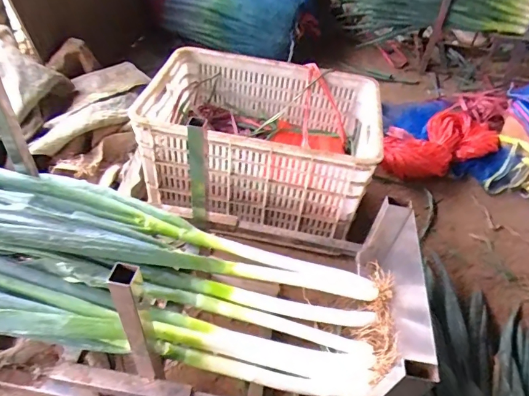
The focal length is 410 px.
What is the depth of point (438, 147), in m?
1.228
